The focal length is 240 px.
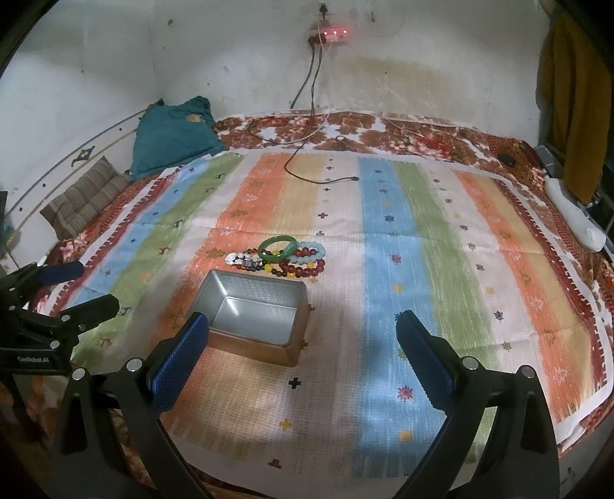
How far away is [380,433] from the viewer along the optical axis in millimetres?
201

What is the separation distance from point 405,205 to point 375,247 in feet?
0.580

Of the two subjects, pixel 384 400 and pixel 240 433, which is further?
pixel 384 400

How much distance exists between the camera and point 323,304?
13.69 inches

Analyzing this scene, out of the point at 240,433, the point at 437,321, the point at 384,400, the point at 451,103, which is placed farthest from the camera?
the point at 451,103

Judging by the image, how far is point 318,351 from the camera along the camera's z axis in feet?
0.959

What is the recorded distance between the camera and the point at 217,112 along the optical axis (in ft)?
3.394

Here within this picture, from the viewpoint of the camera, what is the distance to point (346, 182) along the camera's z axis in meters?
0.600

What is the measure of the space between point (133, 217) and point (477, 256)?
884mm

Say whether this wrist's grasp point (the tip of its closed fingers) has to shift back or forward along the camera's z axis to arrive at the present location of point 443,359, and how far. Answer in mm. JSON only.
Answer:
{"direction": "back", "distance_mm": 60}

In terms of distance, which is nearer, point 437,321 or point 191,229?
point 437,321

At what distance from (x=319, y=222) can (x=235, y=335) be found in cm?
30.2

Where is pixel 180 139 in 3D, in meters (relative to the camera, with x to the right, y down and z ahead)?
(-0.521, -0.463, 0.795)

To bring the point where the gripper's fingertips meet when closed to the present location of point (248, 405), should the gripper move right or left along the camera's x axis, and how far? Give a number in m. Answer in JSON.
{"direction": "left", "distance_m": 0.071}

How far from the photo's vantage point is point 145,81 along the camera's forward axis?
80.0 centimetres

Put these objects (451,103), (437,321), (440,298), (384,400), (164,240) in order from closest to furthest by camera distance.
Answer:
(384,400), (437,321), (440,298), (164,240), (451,103)

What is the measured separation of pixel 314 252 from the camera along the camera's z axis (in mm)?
421

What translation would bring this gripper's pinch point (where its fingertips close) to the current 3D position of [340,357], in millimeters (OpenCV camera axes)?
(42, 101, 153)

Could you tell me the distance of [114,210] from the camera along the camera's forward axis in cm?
59.6

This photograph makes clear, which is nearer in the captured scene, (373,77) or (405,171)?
(405,171)

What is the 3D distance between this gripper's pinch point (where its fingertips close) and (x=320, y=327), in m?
0.203

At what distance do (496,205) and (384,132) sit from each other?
0.526m

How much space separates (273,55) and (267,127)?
38.5 centimetres

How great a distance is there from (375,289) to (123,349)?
428 mm

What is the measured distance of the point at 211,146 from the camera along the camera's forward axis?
0.818 meters

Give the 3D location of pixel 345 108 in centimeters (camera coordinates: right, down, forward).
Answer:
(18.0, -65.9, 93.5)

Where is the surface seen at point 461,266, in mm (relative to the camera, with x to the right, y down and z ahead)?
(297, 28, 381)
